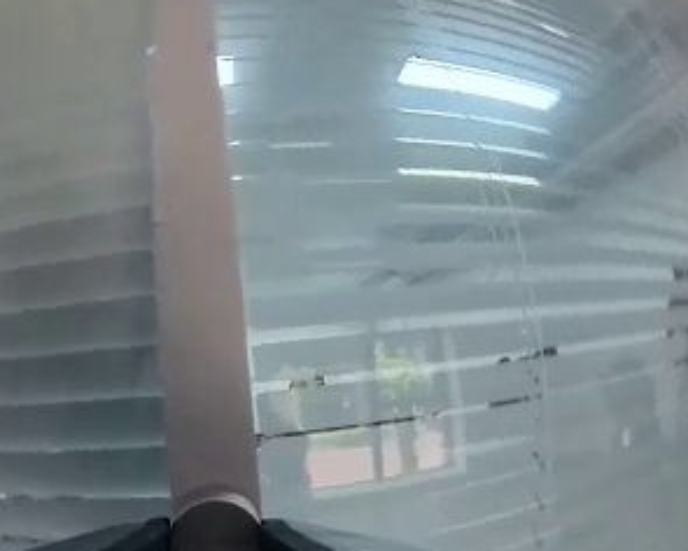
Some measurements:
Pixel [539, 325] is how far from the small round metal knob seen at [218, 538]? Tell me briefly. Best guess: 0.215 m.
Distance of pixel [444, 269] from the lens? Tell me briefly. Looks like 0.206 m.
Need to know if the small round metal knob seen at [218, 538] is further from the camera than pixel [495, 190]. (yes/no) No.
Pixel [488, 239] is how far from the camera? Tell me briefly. The depth is 0.221 m.
